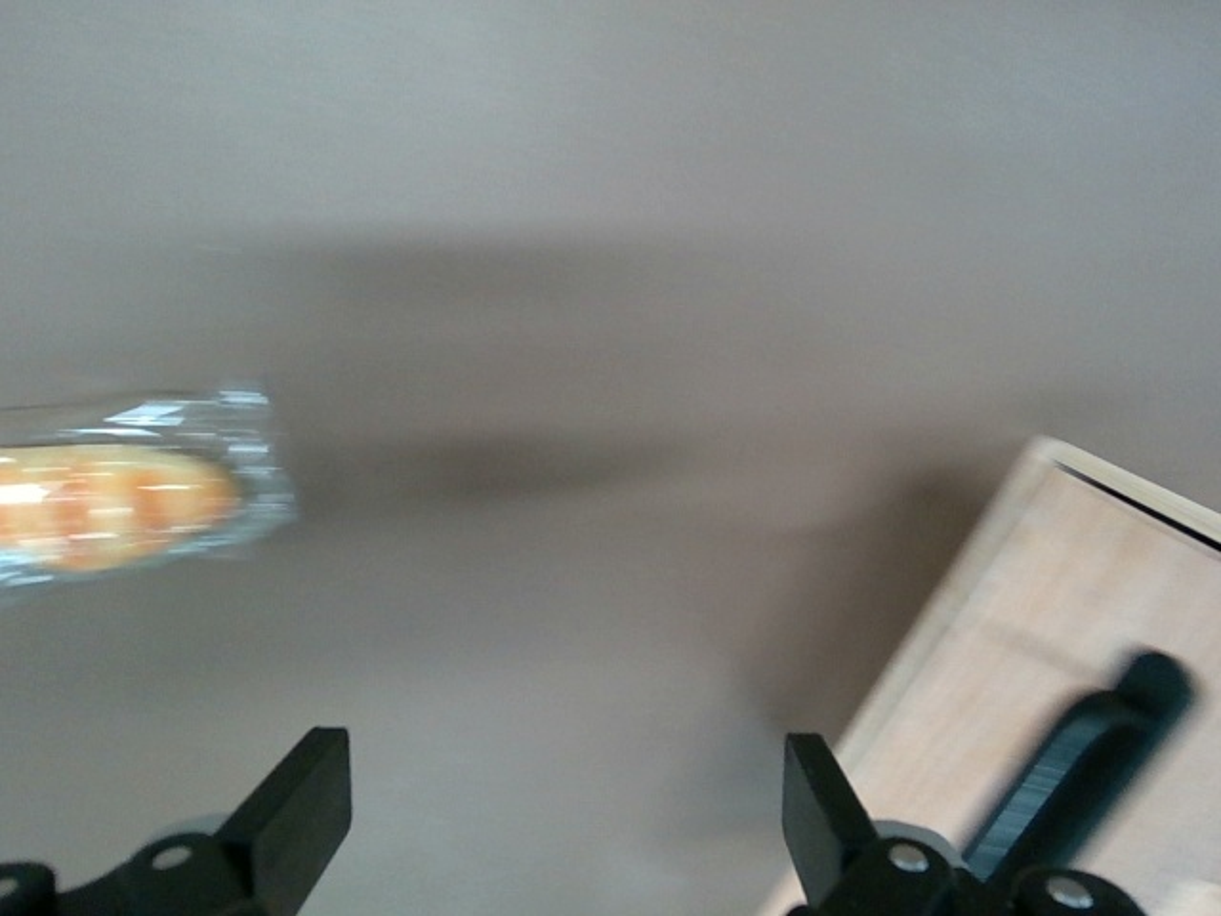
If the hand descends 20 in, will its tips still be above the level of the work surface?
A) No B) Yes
A) No
